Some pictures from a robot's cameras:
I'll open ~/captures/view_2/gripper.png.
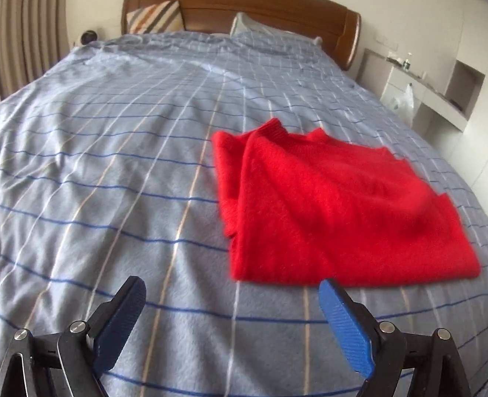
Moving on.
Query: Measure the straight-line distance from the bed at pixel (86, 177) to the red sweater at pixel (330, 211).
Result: approx. 239mm
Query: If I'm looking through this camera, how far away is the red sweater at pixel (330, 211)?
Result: approx. 184mm
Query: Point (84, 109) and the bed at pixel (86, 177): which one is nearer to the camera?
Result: the bed at pixel (86, 177)
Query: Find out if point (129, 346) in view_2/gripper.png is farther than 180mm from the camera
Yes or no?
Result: no
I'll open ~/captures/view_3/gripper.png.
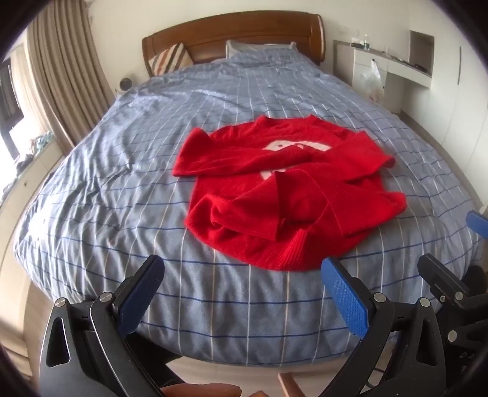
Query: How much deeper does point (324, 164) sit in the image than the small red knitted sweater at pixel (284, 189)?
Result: approx. 51mm
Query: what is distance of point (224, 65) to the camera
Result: approx. 1155mm
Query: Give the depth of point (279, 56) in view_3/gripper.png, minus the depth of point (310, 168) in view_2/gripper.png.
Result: 924mm
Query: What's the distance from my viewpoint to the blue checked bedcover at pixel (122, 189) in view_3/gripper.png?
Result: approx. 360mm
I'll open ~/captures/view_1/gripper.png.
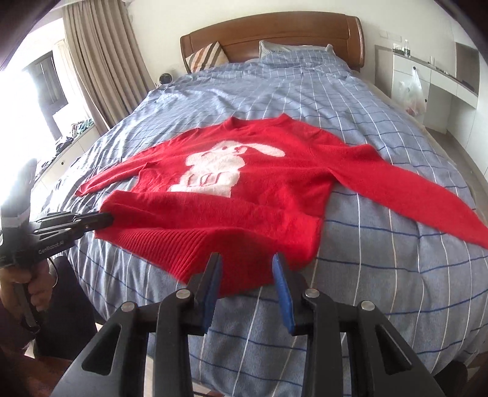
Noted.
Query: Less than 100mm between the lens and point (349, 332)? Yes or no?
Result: yes
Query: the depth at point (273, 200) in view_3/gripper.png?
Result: approx. 248mm
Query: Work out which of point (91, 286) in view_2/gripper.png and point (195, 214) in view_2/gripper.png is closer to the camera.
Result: point (91, 286) in view_2/gripper.png
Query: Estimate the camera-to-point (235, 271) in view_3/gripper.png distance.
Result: approx. 230mm
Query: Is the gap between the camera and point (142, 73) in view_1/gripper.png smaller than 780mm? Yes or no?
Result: no
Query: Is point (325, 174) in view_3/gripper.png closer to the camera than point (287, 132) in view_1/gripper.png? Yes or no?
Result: yes
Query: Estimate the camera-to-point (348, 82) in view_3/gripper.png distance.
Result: approx. 1320mm
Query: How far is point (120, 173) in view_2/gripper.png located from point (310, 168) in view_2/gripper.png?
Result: approx. 188mm
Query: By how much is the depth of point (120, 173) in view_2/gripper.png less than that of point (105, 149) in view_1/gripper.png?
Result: 379mm
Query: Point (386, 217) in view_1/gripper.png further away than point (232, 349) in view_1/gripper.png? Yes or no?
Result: yes
